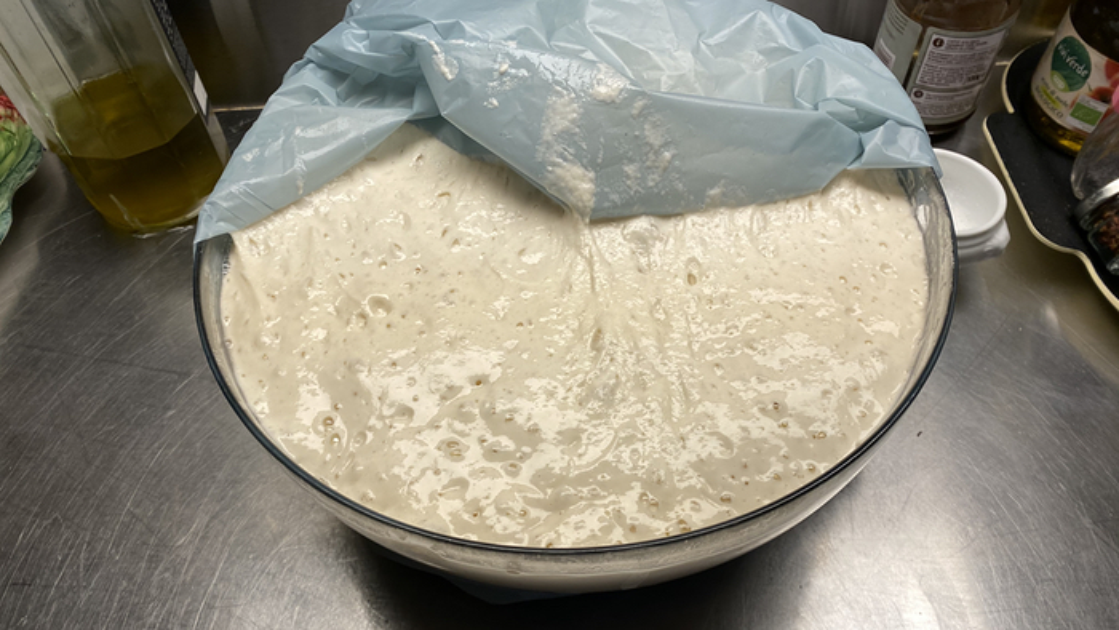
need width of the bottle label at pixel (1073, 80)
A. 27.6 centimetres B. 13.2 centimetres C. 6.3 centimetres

C

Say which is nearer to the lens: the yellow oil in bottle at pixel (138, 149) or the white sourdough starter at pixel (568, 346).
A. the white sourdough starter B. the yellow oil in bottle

A

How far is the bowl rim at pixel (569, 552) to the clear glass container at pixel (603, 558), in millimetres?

14 millimetres

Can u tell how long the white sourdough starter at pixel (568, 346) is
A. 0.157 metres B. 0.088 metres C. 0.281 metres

C

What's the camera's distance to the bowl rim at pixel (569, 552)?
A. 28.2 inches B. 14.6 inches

B

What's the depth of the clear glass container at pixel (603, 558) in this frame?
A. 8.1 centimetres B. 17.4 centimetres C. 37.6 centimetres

C

